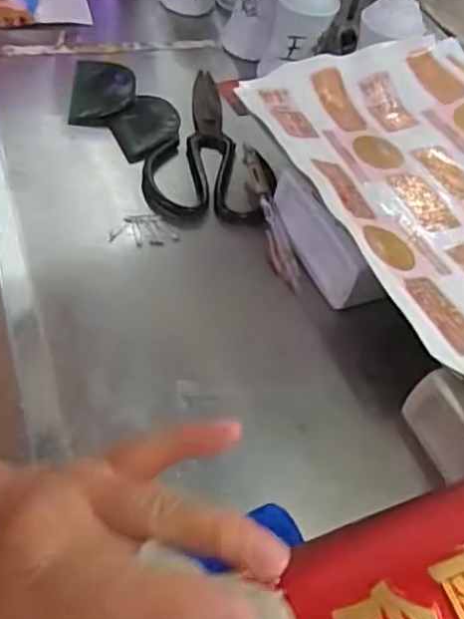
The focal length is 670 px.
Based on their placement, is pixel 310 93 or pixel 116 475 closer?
pixel 116 475

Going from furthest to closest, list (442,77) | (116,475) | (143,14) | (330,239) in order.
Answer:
(143,14)
(442,77)
(330,239)
(116,475)

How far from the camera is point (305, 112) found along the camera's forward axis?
0.514 m

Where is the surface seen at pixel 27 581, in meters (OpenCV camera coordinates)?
(-0.069, 0.090, 0.225)

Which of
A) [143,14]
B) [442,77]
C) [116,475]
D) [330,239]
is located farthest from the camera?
[143,14]

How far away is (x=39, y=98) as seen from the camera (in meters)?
0.555

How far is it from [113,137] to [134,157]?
0.098 feet

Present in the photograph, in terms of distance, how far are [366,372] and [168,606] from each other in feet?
0.891

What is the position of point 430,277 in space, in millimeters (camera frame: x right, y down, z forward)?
(126, -21, 428)

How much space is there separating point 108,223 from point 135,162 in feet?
0.254

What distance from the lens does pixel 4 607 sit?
230 mm

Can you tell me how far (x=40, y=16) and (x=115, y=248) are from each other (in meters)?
0.286

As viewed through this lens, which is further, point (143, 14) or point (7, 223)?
point (143, 14)

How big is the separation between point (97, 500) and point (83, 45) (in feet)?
1.597

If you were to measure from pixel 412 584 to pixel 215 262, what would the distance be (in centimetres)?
29.0

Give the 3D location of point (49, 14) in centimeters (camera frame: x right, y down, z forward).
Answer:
(-17.4, -28.0, 61.0)

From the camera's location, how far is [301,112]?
20.15 inches

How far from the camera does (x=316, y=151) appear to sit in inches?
19.40

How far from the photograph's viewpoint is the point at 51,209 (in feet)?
1.561

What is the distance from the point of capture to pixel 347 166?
49.3 centimetres

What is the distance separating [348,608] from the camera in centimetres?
22.9

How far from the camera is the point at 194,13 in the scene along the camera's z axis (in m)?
0.678
